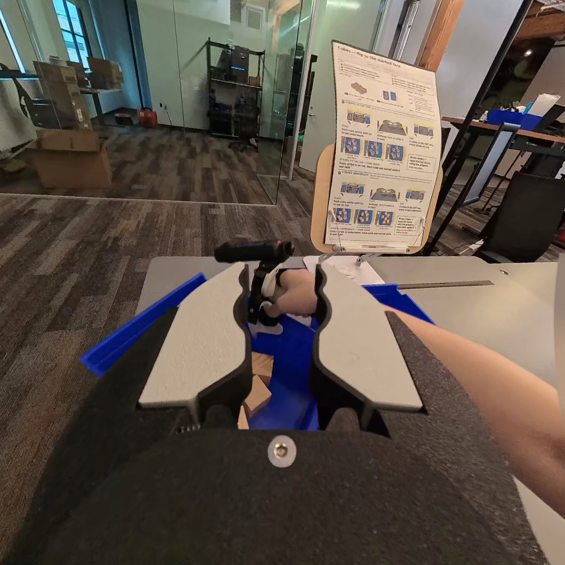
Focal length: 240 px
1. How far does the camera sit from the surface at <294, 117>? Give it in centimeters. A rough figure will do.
Estimated at 383 centimeters.
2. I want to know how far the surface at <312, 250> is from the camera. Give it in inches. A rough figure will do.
Looks like 90 inches.
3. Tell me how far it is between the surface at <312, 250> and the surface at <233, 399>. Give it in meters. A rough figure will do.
Somewhere around 2.26 meters.
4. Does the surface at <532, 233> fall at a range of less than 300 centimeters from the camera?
yes
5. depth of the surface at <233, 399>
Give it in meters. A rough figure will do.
0.07 meters.
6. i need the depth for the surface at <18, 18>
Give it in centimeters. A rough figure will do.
Looks like 343 centimeters.
